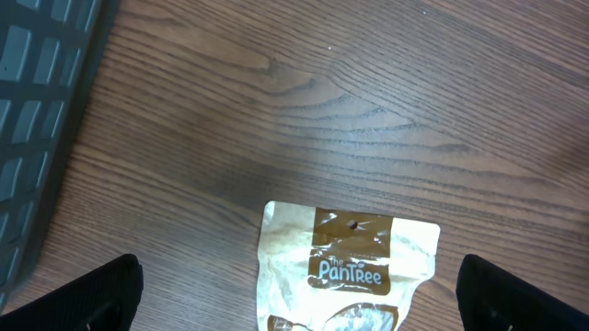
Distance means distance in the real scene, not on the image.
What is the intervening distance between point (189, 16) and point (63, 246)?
0.22 m

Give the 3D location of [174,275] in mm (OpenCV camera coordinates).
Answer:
(-107, 97, 264)

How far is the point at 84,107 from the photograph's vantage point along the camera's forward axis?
0.771ft

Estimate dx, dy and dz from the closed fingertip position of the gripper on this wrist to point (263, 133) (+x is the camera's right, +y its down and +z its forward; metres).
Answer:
(-0.025, -0.061, 0.154)

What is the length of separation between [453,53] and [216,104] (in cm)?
20.0

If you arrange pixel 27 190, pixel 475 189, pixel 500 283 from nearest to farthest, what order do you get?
pixel 500 283, pixel 27 190, pixel 475 189

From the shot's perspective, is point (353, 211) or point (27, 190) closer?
point (27, 190)

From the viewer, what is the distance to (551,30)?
246 mm

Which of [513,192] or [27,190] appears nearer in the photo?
[27,190]

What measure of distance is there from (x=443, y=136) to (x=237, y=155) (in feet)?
0.58

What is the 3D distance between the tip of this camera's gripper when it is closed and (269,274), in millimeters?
185

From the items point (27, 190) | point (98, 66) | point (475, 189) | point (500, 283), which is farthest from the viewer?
point (475, 189)

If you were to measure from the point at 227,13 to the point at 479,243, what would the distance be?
0.30 meters

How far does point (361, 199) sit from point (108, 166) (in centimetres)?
21.6

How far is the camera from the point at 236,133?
24.8 centimetres

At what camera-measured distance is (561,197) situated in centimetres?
26.9

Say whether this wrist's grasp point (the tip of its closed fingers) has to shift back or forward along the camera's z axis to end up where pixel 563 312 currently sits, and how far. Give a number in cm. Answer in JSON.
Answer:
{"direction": "back", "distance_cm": 3.4}

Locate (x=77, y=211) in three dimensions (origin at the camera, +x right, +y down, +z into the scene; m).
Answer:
(-0.184, 0.038, 0.251)

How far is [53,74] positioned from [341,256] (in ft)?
0.81

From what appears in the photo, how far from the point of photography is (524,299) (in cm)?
6.7

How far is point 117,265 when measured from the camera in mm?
80

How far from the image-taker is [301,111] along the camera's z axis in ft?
0.81

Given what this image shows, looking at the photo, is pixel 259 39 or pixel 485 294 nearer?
pixel 485 294

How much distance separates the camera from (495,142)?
25.9 cm

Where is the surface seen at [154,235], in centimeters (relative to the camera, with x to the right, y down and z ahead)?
(-12.2, 6.0, 25.8)

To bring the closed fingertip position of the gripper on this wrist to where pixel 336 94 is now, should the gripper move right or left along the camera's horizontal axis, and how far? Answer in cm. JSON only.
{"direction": "right", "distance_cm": 3.5}

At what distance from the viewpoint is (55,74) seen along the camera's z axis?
176 mm
